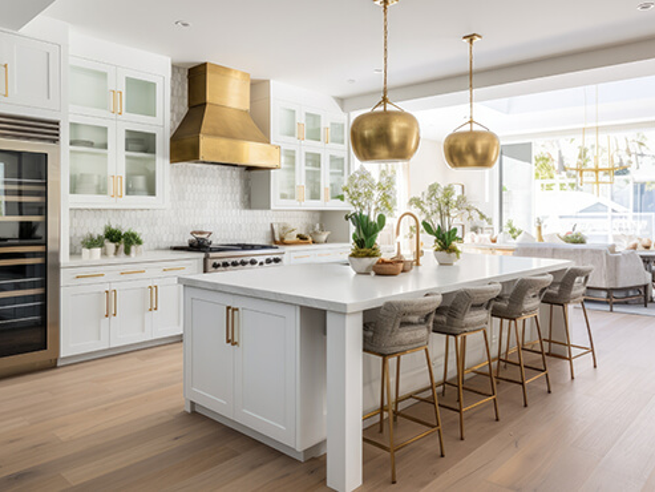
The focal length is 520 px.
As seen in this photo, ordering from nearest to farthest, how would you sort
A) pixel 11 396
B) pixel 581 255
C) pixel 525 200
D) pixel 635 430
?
pixel 635 430
pixel 11 396
pixel 581 255
pixel 525 200

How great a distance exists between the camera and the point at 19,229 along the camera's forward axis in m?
4.23

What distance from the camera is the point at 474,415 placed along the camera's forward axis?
3307mm

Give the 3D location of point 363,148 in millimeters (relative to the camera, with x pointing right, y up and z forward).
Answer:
(222, 599, 3176)

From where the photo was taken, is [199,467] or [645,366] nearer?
[199,467]

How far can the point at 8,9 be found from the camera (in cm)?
375

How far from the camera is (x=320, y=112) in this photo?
683cm

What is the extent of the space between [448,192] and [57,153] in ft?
10.4

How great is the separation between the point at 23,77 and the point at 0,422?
2602mm

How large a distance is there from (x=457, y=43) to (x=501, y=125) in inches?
249

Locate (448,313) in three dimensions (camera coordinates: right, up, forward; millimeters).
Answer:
(724, -401, 3069)

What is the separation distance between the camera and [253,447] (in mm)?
2900

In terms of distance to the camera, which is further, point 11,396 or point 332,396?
point 11,396

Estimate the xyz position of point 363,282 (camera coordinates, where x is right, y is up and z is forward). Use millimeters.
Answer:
(218, -220, 3118)

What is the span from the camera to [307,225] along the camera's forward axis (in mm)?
7364

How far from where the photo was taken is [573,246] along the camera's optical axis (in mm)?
7325

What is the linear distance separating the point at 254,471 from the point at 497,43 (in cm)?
419

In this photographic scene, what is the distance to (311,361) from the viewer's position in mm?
2675

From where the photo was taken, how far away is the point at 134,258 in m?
4.90

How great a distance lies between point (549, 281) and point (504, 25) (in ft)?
7.44

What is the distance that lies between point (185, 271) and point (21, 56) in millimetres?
2252

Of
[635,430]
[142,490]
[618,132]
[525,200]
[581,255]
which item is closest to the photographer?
[142,490]

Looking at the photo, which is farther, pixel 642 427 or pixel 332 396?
pixel 642 427
